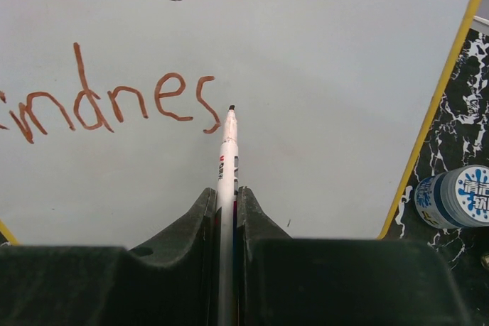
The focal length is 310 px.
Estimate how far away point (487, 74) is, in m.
0.43
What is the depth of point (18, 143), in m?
0.21
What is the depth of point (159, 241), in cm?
8.2
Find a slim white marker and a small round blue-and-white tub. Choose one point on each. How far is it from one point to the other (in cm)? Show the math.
Slim white marker: pixel (228, 156), depth ≈ 15.8 cm
Small round blue-and-white tub: pixel (464, 197), depth ≈ 31.0 cm
Difference across the image ≈ 23.6 cm
Depth difference = 31.0 - 15.8 = 15.2 cm
Total distance = √(difference across the image² + depth difference²) = √(23.6² + 15.2²) = 28.1 cm
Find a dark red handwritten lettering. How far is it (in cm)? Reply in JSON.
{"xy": [77, 99], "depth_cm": 19.4}
